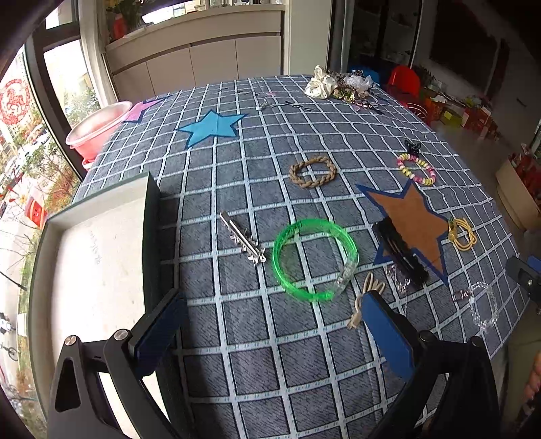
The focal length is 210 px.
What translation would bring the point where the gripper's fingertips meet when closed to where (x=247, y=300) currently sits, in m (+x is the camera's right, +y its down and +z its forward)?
(-0.021, 0.023, 0.035)

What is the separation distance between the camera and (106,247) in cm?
18.4

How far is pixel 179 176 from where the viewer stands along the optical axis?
24.6 cm

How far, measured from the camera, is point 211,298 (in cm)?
16.6

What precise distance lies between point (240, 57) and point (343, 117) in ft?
3.744

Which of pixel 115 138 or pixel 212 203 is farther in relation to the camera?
pixel 115 138

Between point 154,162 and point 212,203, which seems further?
point 154,162

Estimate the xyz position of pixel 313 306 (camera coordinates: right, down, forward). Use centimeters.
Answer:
(3.4, 6.3, 16.2)

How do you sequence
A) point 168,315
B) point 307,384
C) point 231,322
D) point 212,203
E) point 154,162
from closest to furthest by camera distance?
point 168,315 < point 307,384 < point 231,322 < point 212,203 < point 154,162

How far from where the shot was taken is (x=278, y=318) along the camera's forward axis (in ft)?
0.513

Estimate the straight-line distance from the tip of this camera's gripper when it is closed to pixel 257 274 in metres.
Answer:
0.049

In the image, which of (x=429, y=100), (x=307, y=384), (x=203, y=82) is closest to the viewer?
(x=307, y=384)

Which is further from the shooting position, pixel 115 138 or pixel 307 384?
pixel 115 138

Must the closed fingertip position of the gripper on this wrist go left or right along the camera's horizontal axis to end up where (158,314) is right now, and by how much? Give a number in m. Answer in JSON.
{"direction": "left", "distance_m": 0.049}

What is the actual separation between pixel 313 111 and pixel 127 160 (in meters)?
0.349

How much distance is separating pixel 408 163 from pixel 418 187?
55 millimetres

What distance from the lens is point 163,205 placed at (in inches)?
8.68

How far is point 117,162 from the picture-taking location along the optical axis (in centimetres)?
27.7

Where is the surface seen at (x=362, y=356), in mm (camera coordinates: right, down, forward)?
(73, 102, 136)

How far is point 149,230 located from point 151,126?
304 millimetres

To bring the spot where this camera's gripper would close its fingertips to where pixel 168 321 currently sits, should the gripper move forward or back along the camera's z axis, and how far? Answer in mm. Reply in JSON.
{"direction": "back", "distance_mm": 51}

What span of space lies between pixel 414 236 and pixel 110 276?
0.333 meters

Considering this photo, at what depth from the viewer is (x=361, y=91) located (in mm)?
401

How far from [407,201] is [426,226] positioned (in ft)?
0.133

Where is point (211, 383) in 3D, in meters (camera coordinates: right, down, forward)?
(-0.048, 0.119, 0.126)

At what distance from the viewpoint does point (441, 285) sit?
0.539 feet

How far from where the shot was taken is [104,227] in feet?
0.649
